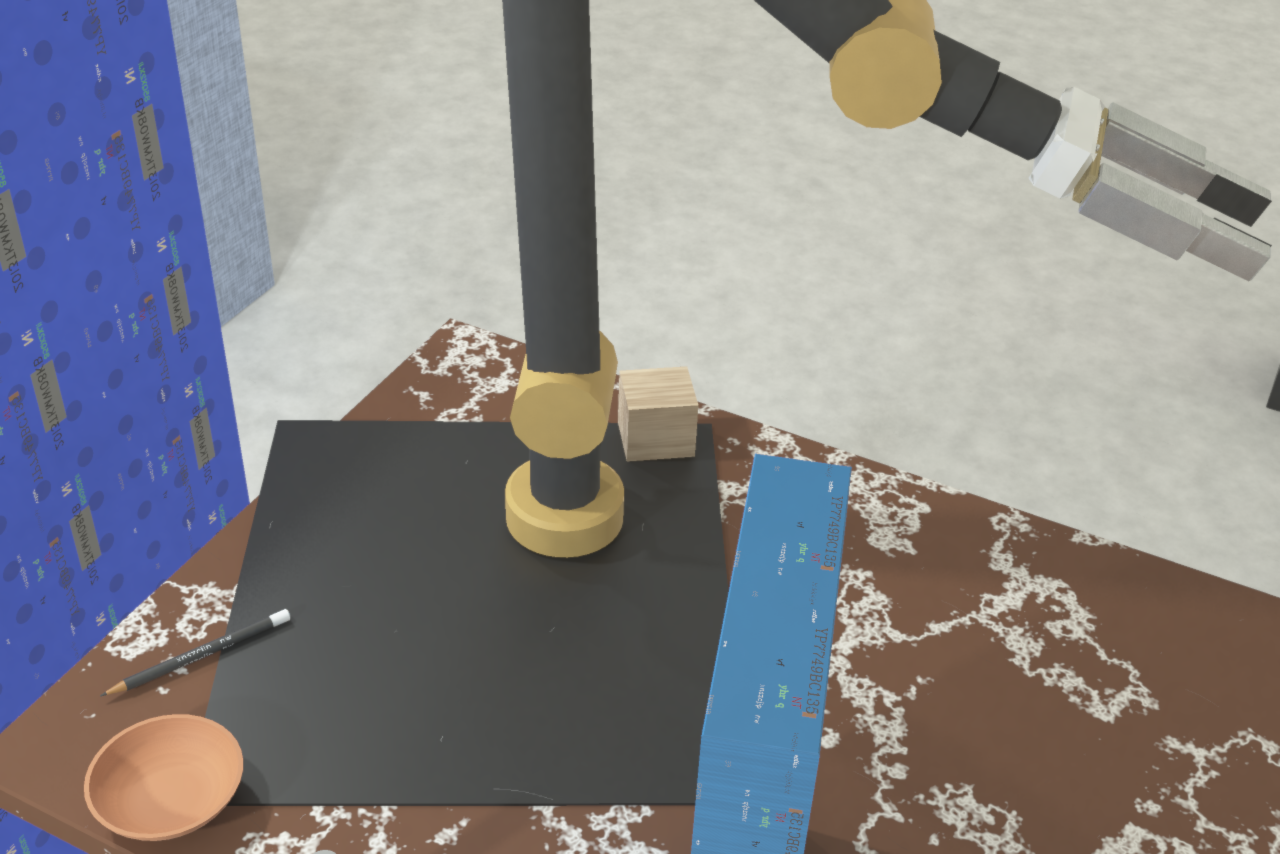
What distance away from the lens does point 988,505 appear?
127.4cm

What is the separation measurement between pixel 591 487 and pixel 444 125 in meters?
2.551

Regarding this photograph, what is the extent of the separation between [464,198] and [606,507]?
224.9 cm

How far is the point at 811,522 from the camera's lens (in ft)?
2.596

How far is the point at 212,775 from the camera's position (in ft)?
3.369

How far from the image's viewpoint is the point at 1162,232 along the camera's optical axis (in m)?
0.987

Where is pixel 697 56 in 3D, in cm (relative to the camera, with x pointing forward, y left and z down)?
(392.4, -14.4, -92.9)

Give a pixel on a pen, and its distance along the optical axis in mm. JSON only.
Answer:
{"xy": [200, 652], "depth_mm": 1108}

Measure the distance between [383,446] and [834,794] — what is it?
0.488 m

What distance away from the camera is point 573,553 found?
119.9cm

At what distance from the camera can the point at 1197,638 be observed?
116.5cm

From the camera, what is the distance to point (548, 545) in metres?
1.194

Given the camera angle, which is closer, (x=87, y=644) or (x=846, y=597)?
(x=846, y=597)

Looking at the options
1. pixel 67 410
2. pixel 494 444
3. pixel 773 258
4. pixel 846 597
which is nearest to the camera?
pixel 846 597

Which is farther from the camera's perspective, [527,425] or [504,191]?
[504,191]

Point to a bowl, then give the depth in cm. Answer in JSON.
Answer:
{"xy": [163, 777], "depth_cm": 102.6}

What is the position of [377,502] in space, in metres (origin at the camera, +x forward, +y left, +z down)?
(1.248, 0.209, 0.060)

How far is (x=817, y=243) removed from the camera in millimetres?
3259

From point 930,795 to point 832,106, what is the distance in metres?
2.890
